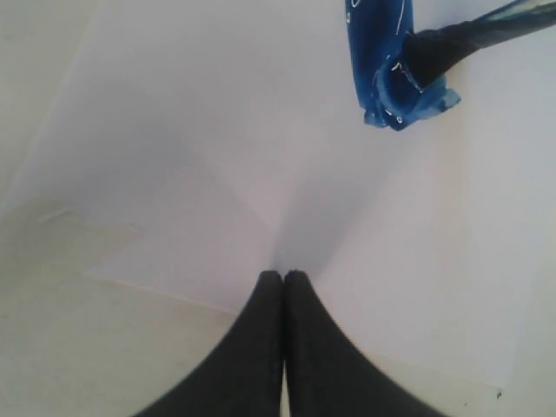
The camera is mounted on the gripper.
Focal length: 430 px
Prompt: For alignment with the plain white rectangular paper @ <217, 130>, how should the TCP move across and up or down in its own frame, in m? Count right and down as positive.
Response: [-0.018, -0.045]

Prompt: Relative to the hand, does the thick medium-blue paint stroke @ <378, 39> fall on the left or right?
Response: right

Prompt: I need the approach-axis distance from the fingertips to the plain white rectangular paper @ <217, 130>. Answer in m.
Response: 0.017

Prompt: tell me up or down in the wrist image to point at the thick medium-blue paint stroke @ <378, 39>
Response: up

Prompt: Would the thick medium-blue paint stroke @ <378, 39> remain out ahead of the end effector after it moves 0.09 metres forward? True or false?
Response: false

